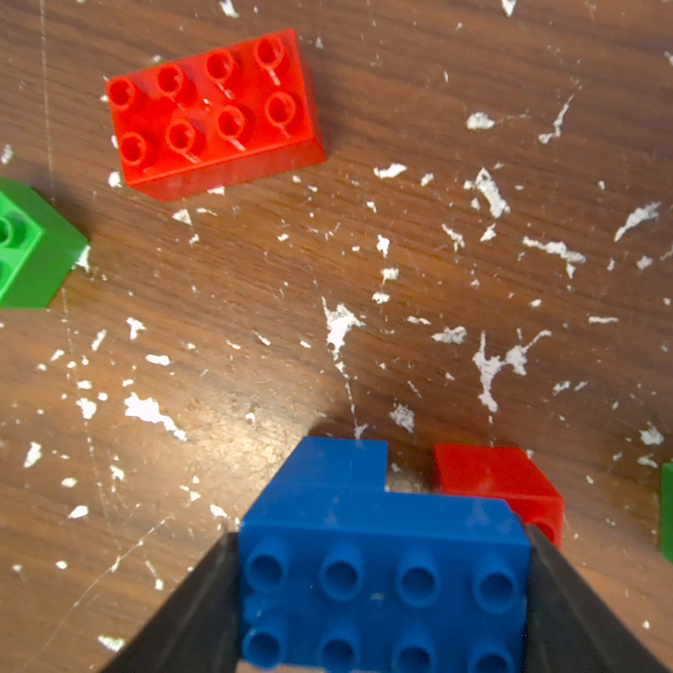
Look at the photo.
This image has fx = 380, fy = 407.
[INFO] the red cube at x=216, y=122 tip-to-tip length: 61 mm
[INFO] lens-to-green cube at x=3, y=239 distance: 125 mm
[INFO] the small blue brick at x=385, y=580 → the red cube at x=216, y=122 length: 122 mm
